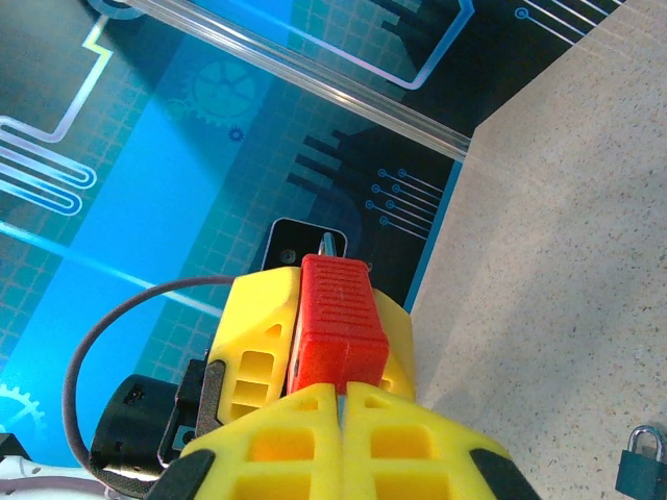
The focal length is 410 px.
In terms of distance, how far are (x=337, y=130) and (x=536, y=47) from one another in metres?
0.383

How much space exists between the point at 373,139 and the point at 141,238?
1.609 feet

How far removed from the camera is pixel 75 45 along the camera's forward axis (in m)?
0.758

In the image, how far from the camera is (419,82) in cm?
75.1

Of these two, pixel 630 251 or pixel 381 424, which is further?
pixel 630 251

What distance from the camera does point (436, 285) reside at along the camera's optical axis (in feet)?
2.178

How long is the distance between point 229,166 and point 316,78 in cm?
24.6

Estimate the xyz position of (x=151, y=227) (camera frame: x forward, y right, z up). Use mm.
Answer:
(739, -333, 48)

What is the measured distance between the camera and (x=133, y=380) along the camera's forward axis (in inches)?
9.68

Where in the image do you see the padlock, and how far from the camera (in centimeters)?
(334, 318), 9.8 centimeters

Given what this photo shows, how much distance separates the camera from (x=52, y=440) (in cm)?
66.1

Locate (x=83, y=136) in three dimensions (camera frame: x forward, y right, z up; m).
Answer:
(0.739, -0.460, 0.215)

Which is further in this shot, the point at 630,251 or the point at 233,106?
the point at 233,106

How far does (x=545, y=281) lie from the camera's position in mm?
401

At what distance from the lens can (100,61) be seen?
30.05 inches

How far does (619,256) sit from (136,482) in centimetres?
37.3

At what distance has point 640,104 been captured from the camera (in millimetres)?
375

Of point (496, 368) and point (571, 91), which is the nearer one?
point (496, 368)
